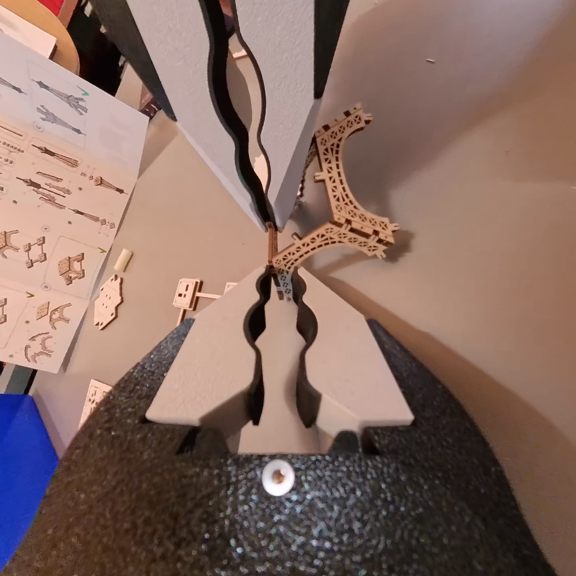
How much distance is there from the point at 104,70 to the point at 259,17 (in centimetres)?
236.1

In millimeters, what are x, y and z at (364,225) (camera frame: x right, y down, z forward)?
(33, -27, 118)

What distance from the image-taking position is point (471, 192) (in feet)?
0.402

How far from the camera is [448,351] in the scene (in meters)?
0.110

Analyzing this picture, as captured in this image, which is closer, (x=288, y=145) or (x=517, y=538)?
(x=517, y=538)

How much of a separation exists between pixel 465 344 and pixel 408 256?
46 millimetres

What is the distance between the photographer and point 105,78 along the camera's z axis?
1713 mm

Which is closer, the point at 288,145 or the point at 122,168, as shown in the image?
the point at 288,145

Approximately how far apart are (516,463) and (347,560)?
8.8 cm

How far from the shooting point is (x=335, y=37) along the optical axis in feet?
0.290

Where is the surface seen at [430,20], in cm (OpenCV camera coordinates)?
(8.1, -15.2, 16.0)

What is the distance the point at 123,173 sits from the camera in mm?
331

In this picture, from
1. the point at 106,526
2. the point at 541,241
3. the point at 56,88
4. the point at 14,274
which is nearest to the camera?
the point at 106,526

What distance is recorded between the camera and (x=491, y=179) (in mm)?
120

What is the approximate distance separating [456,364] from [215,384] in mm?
95

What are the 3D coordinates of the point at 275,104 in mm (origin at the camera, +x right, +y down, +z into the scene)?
(-5, -69, 102)

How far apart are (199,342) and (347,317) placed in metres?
0.053

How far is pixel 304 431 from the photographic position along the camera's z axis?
133mm

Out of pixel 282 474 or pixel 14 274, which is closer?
pixel 282 474

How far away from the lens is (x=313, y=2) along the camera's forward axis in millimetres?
84

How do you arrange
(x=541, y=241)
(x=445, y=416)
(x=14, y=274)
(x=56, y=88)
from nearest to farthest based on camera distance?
(x=445, y=416)
(x=541, y=241)
(x=56, y=88)
(x=14, y=274)

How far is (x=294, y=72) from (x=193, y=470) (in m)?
0.121

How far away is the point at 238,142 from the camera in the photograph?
0.372 feet
